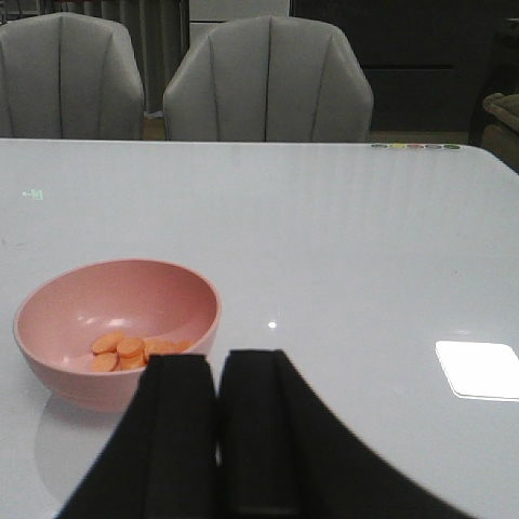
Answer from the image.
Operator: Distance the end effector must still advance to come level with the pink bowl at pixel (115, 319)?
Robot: approx. 0.27 m
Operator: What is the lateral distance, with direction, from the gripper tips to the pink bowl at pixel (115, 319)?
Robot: left by 0.08 m
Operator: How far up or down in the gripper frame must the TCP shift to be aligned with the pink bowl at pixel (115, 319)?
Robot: down by 0.13 m
